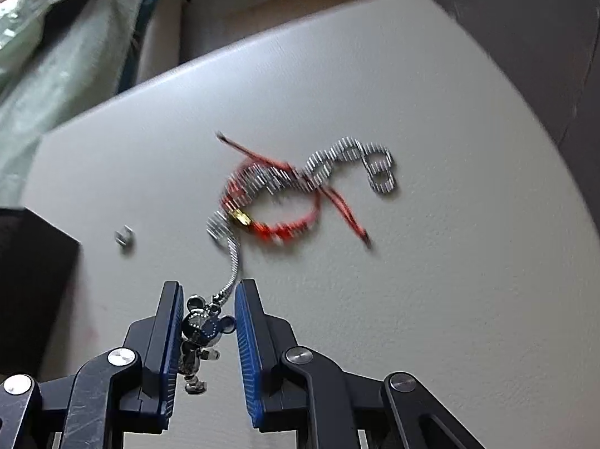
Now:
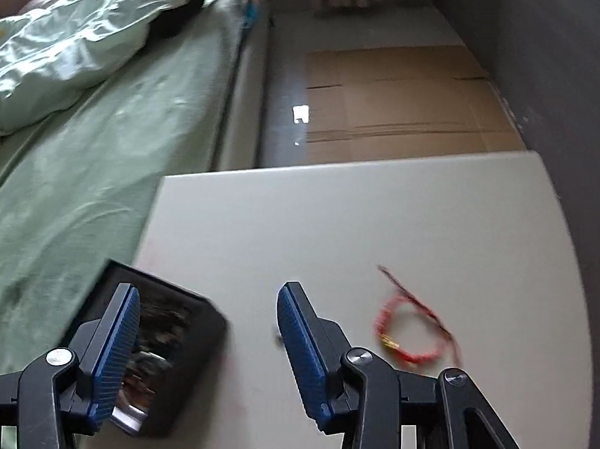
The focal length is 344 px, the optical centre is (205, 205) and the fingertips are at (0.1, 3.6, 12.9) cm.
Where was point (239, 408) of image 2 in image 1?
[91, 331]
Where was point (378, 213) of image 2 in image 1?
[224, 91]
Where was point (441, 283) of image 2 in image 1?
[300, 131]
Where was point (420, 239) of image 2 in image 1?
[271, 99]
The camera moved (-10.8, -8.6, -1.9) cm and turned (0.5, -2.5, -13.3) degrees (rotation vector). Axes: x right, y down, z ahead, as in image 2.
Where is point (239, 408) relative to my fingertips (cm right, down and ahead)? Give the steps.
Match in image 1: (91, 331)
Lens distortion: too large to triangulate
Estimated depth ≈ 22.5 cm
Right of the camera ≈ 2.5 cm
Down from the camera ≈ 15.2 cm
Offset = (right, down, depth) - fingertips = (2.5, 15.2, 22.5) - (0.1, 3.6, 12.9) = (2.4, 11.6, 9.6) cm
If I closed now, would that point be between the fingertips? no
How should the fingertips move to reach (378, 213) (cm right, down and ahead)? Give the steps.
Match in image 1: (224, 91)
Lens distortion: too large to triangulate
Estimated depth ≈ 27.6 cm
Right of the camera ≈ 15.2 cm
Down from the camera ≈ 0.7 cm
Offset = (right, down, depth) - fingertips = (15.2, 0.7, 27.6) - (0.1, 3.6, 12.9) = (15.1, -2.9, 14.7) cm
If I closed now, would that point be between the fingertips? no
